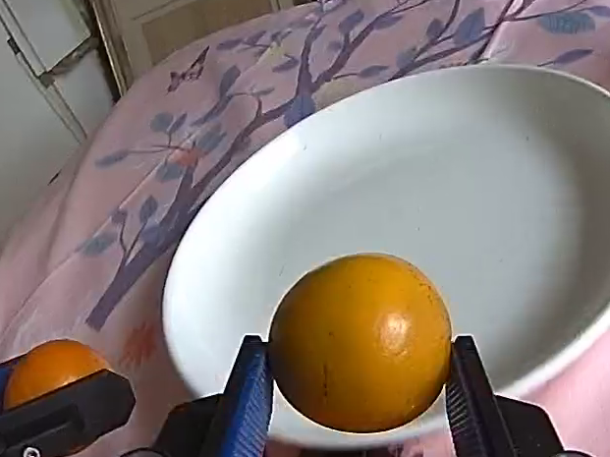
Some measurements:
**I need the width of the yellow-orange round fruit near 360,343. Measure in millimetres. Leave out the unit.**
37

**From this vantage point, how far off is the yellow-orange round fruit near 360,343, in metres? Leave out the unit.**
0.115

